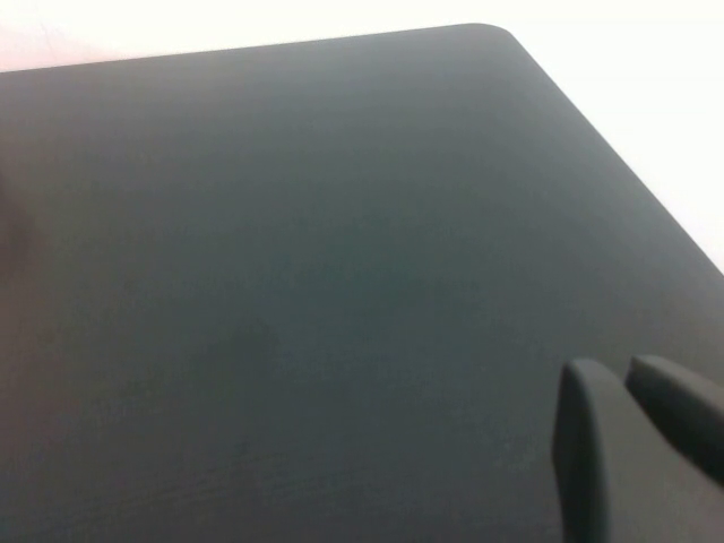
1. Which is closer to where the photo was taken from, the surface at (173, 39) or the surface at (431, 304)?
surface at (431, 304)
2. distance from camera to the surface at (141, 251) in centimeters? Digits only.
37.6
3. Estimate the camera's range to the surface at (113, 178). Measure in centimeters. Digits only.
42.7
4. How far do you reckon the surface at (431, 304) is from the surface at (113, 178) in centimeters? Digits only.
21.9
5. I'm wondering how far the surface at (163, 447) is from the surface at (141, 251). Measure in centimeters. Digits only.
13.0
